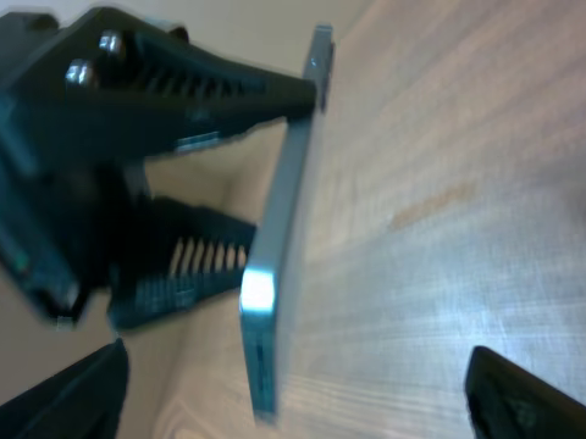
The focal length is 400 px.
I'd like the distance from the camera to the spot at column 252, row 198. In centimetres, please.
77.9 cm
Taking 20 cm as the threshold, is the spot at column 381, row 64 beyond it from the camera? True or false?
true
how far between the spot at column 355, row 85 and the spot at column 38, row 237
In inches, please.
17.7 in
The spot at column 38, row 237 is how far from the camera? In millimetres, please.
119 mm
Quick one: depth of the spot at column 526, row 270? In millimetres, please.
202 mm
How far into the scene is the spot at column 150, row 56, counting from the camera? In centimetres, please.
12.9 cm
